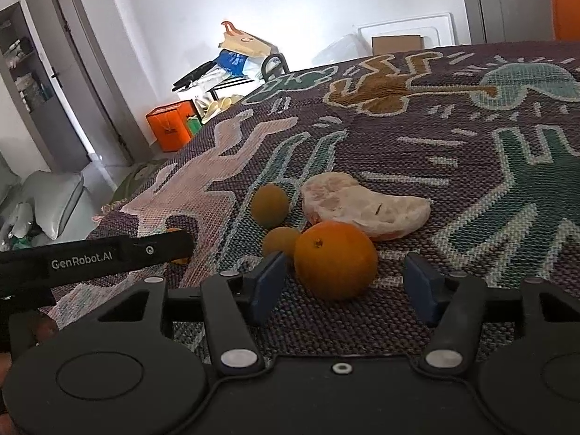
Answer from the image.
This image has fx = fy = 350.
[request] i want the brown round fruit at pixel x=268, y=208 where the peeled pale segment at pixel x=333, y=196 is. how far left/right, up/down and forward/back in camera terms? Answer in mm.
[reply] 43 millimeters to the right, 9 millimeters up, 9 millimeters back.
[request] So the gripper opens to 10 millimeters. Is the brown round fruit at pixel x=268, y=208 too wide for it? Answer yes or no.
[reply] Yes.
